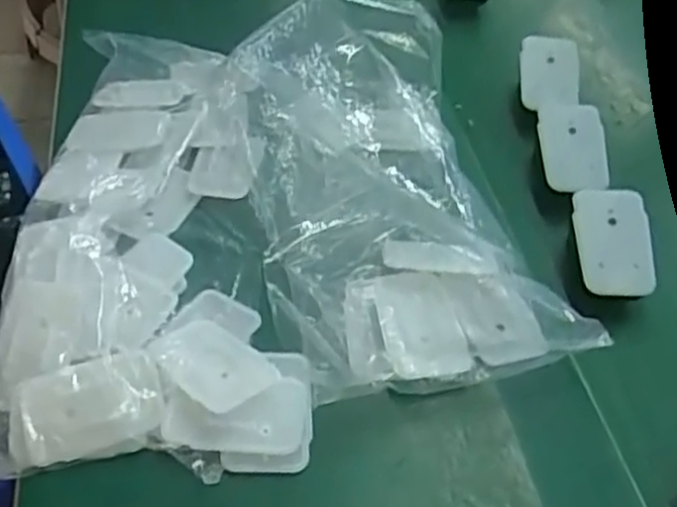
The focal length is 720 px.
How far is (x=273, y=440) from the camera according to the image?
1.165 ft

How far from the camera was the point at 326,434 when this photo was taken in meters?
0.363

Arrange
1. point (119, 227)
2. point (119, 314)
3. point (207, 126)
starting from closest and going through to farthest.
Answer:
point (119, 314), point (119, 227), point (207, 126)

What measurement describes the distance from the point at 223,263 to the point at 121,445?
0.126 metres

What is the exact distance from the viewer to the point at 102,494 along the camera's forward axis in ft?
1.140

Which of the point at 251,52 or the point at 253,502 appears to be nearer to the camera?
the point at 253,502

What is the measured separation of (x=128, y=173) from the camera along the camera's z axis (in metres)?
0.463

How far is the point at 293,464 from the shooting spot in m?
0.354

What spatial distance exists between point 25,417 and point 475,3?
478 mm

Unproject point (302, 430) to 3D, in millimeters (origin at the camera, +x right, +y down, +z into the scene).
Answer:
(-18, 89, 359)

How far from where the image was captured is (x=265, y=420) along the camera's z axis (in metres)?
0.357

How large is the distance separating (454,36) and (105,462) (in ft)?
1.484

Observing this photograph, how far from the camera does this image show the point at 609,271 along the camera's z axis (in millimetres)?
411

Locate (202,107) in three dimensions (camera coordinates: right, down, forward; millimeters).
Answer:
(-92, -99, 487)

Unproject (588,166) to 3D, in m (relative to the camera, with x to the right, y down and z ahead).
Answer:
(0.163, -0.057, 0.468)

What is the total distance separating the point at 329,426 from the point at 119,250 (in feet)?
0.561

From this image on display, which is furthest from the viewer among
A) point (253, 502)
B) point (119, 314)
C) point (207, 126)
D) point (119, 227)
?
point (207, 126)

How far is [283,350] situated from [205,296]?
0.062 meters

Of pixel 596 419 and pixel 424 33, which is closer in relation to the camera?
pixel 596 419

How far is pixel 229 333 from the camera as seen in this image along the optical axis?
399 millimetres

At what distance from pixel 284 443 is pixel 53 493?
114 millimetres

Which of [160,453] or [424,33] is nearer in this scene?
[160,453]

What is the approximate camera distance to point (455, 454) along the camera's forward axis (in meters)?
0.360
